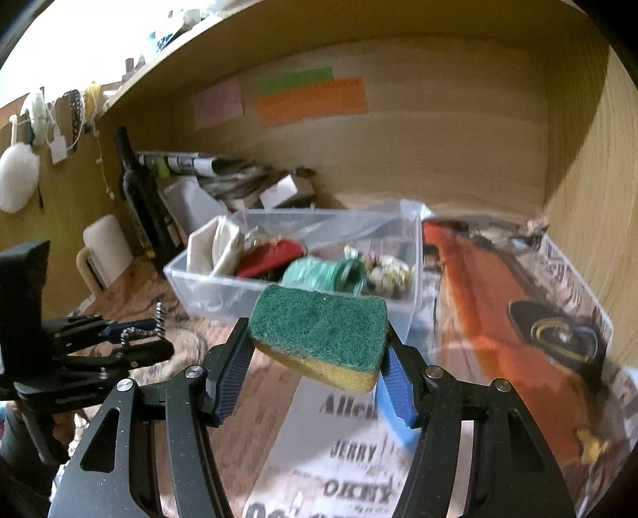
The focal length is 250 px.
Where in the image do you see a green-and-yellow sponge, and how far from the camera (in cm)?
(319,330), 10.2 cm

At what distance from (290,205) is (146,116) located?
42.5 cm

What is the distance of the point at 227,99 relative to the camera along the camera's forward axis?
401 millimetres

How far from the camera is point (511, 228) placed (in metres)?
0.324

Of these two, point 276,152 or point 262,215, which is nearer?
point 262,215

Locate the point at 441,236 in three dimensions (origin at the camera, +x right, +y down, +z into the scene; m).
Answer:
(0.214, -0.044, 0.370)

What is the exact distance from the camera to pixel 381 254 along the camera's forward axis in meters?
0.344

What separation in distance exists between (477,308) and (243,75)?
541 millimetres

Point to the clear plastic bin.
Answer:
(410, 255)

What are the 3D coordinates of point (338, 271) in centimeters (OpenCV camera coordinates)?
(2.0, 0.7, 20.3)

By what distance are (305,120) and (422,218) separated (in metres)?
0.269

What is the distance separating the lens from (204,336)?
0.847 ft

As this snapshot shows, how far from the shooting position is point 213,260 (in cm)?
28.5

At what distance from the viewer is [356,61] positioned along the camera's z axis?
288 millimetres

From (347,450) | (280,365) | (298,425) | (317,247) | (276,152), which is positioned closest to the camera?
(347,450)

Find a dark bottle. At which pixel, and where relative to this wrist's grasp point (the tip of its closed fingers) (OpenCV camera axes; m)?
[137, 191], offset (-0.297, -0.158, 0.193)

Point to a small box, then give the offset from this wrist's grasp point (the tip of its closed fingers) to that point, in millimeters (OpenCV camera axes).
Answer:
(278, 191), offset (-60, -158, 272)

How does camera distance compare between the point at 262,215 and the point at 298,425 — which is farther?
the point at 262,215

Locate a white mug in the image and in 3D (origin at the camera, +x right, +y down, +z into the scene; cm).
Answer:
[106, 247], at (-37.7, -2.9, 32.7)

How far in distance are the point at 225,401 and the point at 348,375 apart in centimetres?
5.1

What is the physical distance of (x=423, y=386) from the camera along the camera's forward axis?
0.070m

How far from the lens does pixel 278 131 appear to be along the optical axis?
41.3 cm
